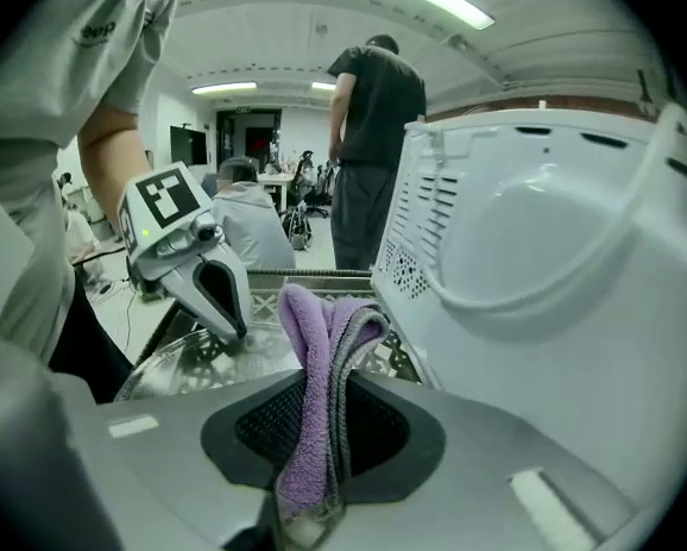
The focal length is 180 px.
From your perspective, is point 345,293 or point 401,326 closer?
point 401,326

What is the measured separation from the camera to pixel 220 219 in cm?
75.9

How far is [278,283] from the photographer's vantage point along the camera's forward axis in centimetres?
31.1

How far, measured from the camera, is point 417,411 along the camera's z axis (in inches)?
2.19

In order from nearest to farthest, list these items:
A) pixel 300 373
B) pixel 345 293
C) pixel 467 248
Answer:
pixel 300 373, pixel 467 248, pixel 345 293

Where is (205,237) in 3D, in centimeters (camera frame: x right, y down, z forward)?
(-14.5, -4.1, 15.5)

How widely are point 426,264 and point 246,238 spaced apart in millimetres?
842

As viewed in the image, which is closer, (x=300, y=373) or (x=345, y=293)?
(x=300, y=373)

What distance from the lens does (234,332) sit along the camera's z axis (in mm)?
166

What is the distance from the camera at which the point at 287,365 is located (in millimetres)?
183

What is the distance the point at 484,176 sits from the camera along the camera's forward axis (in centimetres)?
10.1

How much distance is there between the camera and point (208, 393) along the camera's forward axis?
0.180 ft

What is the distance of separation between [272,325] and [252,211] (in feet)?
2.63

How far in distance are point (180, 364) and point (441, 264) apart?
0.29 m

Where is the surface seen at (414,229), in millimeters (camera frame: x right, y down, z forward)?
(79, -52, 191)

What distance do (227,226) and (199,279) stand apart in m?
0.78

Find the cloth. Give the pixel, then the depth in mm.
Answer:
(309, 375), 89 mm

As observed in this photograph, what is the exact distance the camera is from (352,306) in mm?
114
